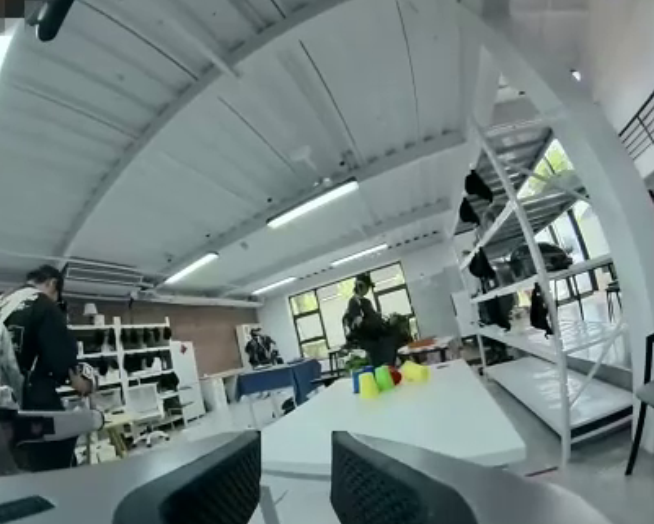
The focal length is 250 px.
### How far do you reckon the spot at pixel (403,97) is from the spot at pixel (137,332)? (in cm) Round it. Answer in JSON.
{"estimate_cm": 486}

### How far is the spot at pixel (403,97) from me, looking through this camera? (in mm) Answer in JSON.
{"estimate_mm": 2263}

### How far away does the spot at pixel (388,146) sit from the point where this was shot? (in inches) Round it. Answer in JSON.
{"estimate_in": 114}

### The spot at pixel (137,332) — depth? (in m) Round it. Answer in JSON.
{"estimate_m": 3.30}

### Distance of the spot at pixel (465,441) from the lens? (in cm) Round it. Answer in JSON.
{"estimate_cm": 33}

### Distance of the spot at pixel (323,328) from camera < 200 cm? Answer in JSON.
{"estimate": false}

